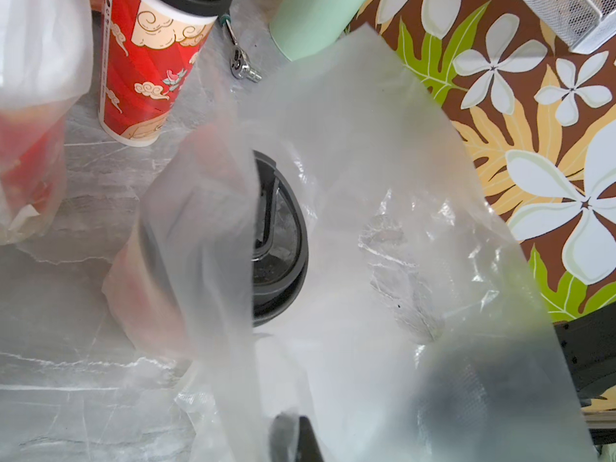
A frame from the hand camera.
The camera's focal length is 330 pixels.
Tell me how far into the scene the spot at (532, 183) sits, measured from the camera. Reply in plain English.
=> Roughly 63.7 cm from the viewpoint.
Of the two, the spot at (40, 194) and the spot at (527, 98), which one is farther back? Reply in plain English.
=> The more distant is the spot at (527, 98).
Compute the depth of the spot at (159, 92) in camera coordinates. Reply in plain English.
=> Close to 28.1 cm.
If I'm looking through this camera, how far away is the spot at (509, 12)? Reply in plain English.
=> It's roughly 60.0 cm from the lens.
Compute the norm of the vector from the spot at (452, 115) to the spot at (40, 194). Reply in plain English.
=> ~70.6 cm
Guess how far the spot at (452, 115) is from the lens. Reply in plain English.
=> Depth: 70.0 cm.
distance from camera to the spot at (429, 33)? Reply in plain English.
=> 69.3 cm from the camera.
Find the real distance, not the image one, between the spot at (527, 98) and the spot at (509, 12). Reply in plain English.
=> Roughly 13.8 cm in a straight line.
